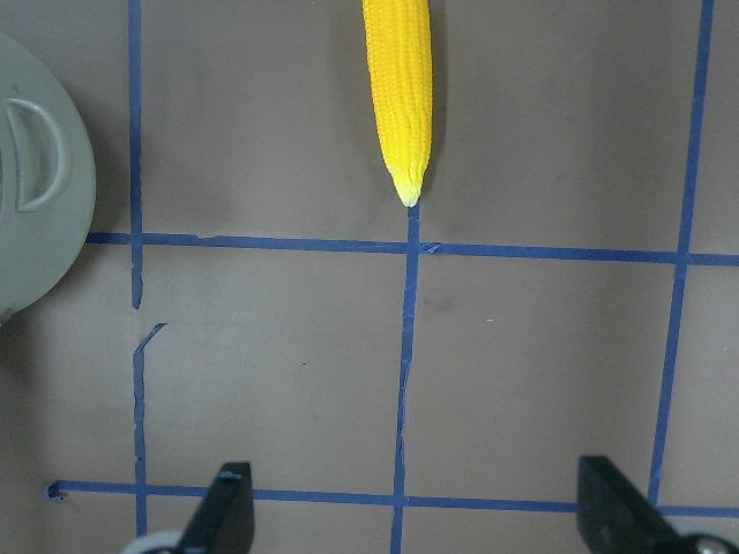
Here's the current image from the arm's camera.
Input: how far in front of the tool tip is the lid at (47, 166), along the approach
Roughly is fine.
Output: 21 centimetres
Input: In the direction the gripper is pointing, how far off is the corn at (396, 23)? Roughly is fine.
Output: 27 centimetres
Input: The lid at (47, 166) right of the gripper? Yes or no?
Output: no
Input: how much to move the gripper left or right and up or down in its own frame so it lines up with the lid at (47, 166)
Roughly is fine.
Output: 23 centimetres left, then 11 centimetres up
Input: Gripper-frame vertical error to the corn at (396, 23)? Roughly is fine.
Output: 22 centimetres up
